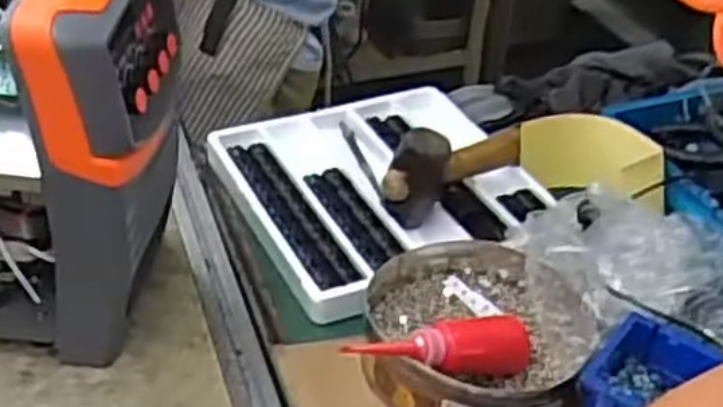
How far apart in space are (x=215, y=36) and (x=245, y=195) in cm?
41.6

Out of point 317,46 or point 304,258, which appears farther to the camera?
point 317,46

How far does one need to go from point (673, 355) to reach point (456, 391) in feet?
0.65

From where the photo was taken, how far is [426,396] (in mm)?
773

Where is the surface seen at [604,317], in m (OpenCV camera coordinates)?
(0.200, 0.094, 0.823)

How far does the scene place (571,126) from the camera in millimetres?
1079

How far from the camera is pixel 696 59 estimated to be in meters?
1.25

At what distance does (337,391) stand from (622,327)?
24.1 cm

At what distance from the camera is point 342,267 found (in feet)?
3.04

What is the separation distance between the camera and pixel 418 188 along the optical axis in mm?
988

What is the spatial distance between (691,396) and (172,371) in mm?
560

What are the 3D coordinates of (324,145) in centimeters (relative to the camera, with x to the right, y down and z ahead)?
(-4.3, -6.6, 112.2)

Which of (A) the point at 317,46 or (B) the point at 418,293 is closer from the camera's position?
(B) the point at 418,293

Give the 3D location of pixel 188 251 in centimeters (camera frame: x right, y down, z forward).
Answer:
(-18.0, 5.1, 101.0)

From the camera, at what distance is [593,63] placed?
1.26 metres

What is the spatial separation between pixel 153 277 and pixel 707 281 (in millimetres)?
524

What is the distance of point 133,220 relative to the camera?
0.81 meters

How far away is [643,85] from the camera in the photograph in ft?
4.07

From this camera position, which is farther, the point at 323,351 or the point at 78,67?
the point at 323,351

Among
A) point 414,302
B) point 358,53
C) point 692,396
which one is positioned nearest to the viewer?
point 692,396

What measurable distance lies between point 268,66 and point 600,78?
0.47m

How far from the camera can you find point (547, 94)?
1243 mm

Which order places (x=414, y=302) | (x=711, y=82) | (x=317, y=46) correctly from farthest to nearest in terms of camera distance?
(x=317, y=46) → (x=711, y=82) → (x=414, y=302)
